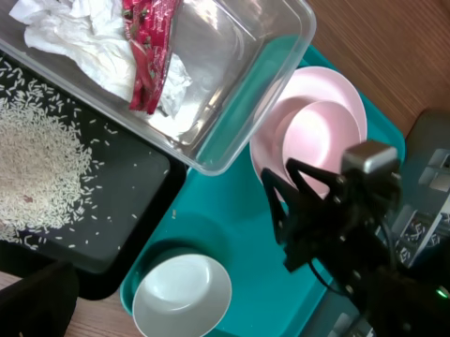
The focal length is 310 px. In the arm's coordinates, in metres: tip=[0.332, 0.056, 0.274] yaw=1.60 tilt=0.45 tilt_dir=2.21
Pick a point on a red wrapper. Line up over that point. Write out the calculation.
Red wrapper: at (149, 14)
Going straight down, the gripper lands at: (134, 151)
Error right in the picture ~ 0.015 m
Error up in the picture ~ 0.137 m
Picture right, in the arm's axes = (cos(yaw), sin(yaw)) = (cos(1.60), sin(1.60)) = (-0.029, 1.000)
Picture up, in the arm's axes = (-sin(yaw), cos(yaw)) = (-1.000, -0.029)
Move = error right * picture right + error up * picture up = 0.015 * (-0.029, 1.000) + 0.137 * (-1.000, -0.029) = (-0.137, 0.011) m
Goal = tip + move = (0.332, 0.056) + (-0.137, 0.011) = (0.195, 0.067) m
Length of the move = sqrt((-0.137)**2 + 0.011**2) = 0.137 m
Lined up already (within 0.02 m)? 0.137 >= 0.02, so no
